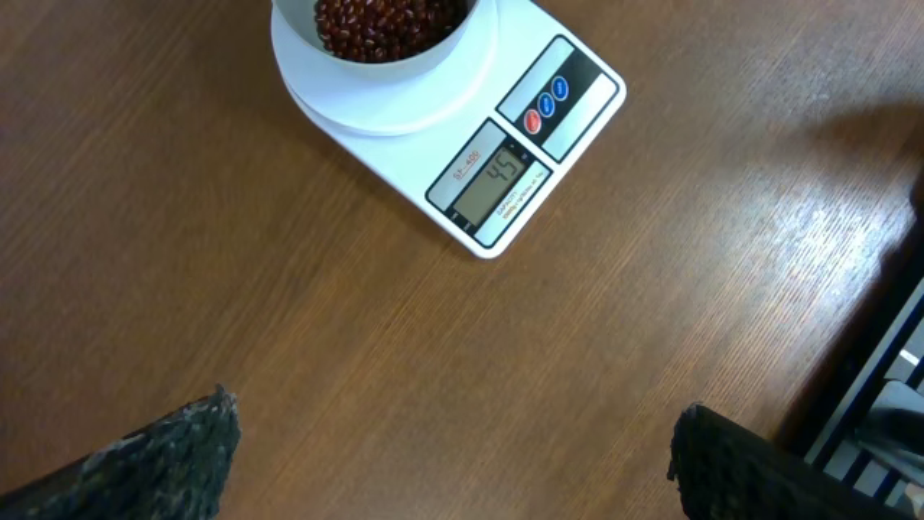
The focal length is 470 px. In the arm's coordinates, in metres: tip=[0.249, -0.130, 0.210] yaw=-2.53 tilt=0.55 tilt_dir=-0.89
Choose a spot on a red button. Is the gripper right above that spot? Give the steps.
Red button: pixel (534, 122)
Going straight down, the gripper lands at: (475, 342)
Gap right in the picture ≈ 0.039 m
Gap up in the picture ≈ 0.145 m
Picture right, in the arm's axes = (cos(yaw), sin(yaw)) = (cos(-2.53), sin(-2.53)) = (-0.819, -0.574)
Picture up, in the arm's axes = (-sin(yaw), cos(yaw)) = (0.574, -0.819)
Move = gap right * picture right + gap up * picture up = 0.039 * (-0.819, -0.574) + 0.145 * (0.574, -0.819) = (0.051, -0.141) m
Goal = tip + move = (0.249, -0.130) + (0.051, -0.141) = (0.300, -0.271) m
Length of the move = sqrt(0.051^2 + (-0.141)^2) = 0.150 m
Lined up (within 0.02 m)? 0.150 >= 0.02, so no
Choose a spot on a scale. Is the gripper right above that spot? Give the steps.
Scale: pixel (472, 132)
Going straight down, the gripper lands at: (475, 342)
Gap right in the picture ≈ -0.002 m
Gap up in the picture ≈ 0.137 m
Picture right, in the arm's axes = (cos(yaw), sin(yaw)) = (cos(-2.53), sin(-2.53)) = (-0.819, -0.574)
Picture up, in the arm's axes = (-sin(yaw), cos(yaw)) = (0.574, -0.819)
Move = gap right * picture right + gap up * picture up = -0.002 * (-0.819, -0.574) + 0.137 * (0.574, -0.819) = (0.080, -0.111) m
Goal = tip + move = (0.249, -0.130) + (0.080, -0.111) = (0.329, -0.241) m
Length of the move = sqrt(0.080^2 + (-0.111)^2) = 0.137 m
Lined up (within 0.02 m)? 0.137 >= 0.02, so no
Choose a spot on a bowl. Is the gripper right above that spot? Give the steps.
Bowl: pixel (386, 70)
Going straight down, the gripper lands at: (475, 342)
Gap right in the picture ≈ -0.046 m
Gap up in the picture ≈ 0.148 m
Picture right, in the arm's axes = (cos(yaw), sin(yaw)) = (cos(-2.53), sin(-2.53)) = (-0.819, -0.574)
Picture up, in the arm's axes = (-sin(yaw), cos(yaw)) = (0.574, -0.819)
Move = gap right * picture right + gap up * picture up = -0.046 * (-0.819, -0.574) + 0.148 * (0.574, -0.819) = (0.123, -0.095) m
Goal = tip + move = (0.249, -0.130) + (0.123, -0.095) = (0.372, -0.225) m
Length of the move = sqrt(0.123^2 + (-0.095)^2) = 0.155 m
Lined up (within 0.02 m)? 0.155 >= 0.02, so no
